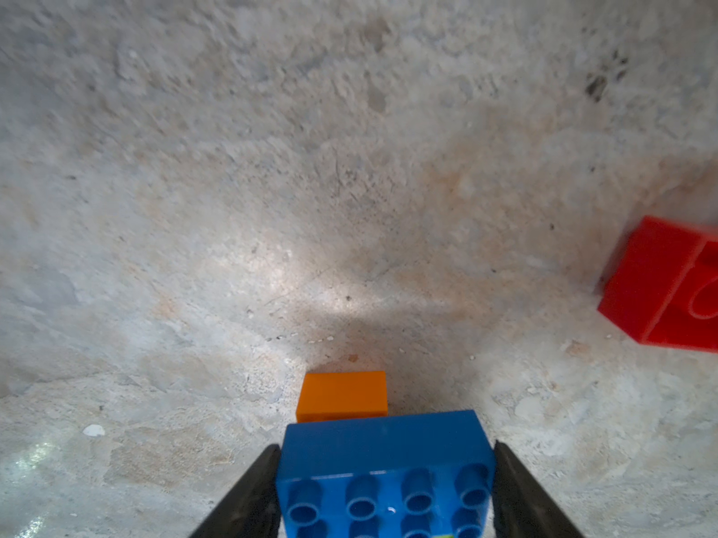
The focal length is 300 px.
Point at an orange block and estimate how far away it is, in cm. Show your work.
Pixel: (342, 396)
Edge pixels: (299, 398), (387, 392)
Apparent size = √((387 − 299)² + (398 − 392)²) = 88 px
Physical size ≈ 3.1 cm
Distance = focal length × physical size ÷ apparent size = 300 × 3.1 ÷ 88 = 10.6 cm
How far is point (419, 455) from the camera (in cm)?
8.2
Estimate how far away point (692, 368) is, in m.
0.125
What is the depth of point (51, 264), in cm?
10.1
